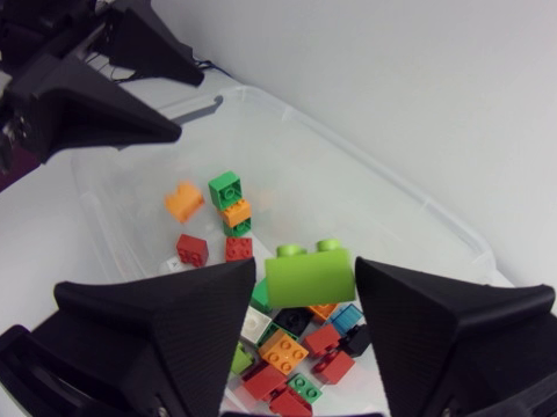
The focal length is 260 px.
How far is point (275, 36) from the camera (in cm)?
52.3
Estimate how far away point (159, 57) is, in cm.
13.6
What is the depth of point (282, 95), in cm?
59.7
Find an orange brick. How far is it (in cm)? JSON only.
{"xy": [281, 352], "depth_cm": 19.9}
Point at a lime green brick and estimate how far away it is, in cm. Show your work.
Pixel: (310, 278)
Endpoints: (267, 280), (351, 268)
Span in pixels = √((351 − 267)² + (280 − 268)²) = 85 px
Real span ≈ 3.3 cm
Depth = focal length × real span / span in pixels = 260 × 3.3 / 85 = 10.1 cm
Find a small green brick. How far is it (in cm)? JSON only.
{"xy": [240, 229], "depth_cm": 31.9}
